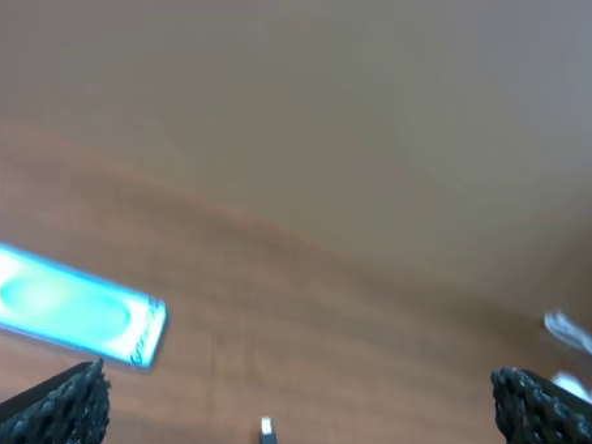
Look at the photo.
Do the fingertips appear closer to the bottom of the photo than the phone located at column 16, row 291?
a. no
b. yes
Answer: b
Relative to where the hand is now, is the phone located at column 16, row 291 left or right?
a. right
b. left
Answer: b
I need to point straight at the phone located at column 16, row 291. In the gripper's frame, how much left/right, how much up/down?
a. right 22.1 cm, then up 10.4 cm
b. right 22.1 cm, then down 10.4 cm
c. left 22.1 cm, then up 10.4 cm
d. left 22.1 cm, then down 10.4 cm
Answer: d
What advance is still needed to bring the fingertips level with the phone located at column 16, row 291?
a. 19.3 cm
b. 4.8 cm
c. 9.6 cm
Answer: a
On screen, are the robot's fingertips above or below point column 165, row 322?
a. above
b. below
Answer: b
